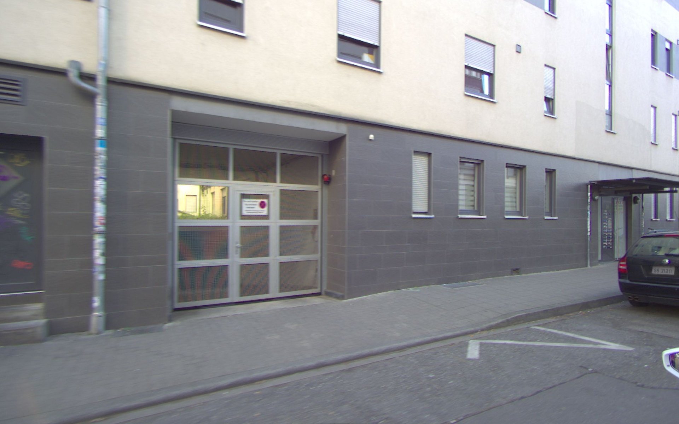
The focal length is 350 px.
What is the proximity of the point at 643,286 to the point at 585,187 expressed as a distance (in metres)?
5.91

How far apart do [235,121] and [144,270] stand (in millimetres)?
2839

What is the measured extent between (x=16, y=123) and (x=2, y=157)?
0.53 m

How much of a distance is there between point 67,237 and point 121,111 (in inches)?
69.8

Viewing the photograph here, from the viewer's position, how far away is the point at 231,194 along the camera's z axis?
21.3 feet

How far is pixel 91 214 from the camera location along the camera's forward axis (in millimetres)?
4642

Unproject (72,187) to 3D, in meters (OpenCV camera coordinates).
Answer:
(-3.60, -0.35, 4.64)

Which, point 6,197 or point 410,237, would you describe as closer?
point 6,197

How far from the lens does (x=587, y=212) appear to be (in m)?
11.2

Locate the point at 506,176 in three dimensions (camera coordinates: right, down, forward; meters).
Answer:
(4.57, -1.02, 9.68)

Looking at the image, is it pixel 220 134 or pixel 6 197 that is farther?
pixel 220 134

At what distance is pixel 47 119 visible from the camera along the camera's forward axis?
453 cm

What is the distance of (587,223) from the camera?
11.2m

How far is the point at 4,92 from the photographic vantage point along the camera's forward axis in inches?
169

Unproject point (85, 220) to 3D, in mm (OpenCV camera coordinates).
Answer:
(-3470, 73, 4699)

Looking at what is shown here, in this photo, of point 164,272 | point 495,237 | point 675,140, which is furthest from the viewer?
point 675,140

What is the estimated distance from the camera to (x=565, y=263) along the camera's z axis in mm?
10514

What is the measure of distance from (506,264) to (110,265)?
8.74m

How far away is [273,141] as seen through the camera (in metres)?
6.84

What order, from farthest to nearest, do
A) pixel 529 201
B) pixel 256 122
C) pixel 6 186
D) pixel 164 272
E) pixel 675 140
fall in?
pixel 675 140, pixel 529 201, pixel 256 122, pixel 164 272, pixel 6 186

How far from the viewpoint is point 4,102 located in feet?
14.0

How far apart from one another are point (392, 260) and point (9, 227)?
6.08 m

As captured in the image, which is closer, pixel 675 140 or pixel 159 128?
pixel 159 128
